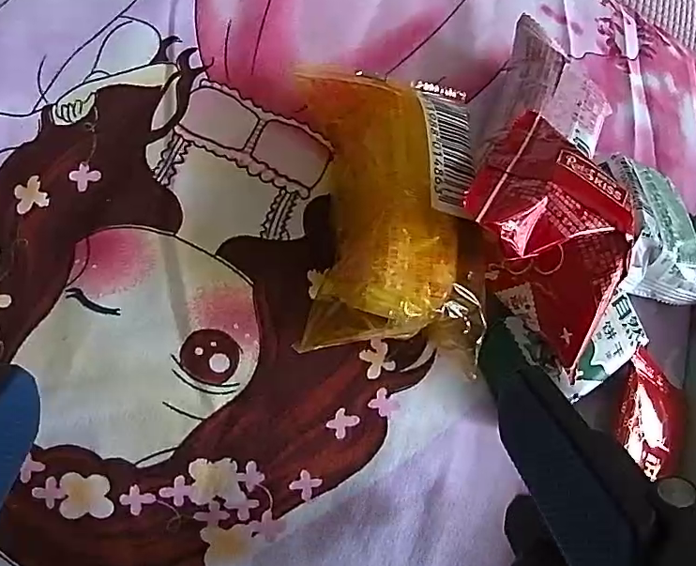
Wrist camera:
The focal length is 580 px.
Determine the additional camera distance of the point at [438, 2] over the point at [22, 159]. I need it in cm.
9.2 cm
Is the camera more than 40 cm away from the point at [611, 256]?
No
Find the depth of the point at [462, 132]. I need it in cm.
18.8 cm
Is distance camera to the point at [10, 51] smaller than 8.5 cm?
No
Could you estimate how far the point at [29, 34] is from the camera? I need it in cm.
18.0 cm
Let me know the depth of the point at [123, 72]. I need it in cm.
19.2 cm
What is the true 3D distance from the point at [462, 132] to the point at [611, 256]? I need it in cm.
6.5 cm
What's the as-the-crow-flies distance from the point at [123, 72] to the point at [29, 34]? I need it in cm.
4.2 cm
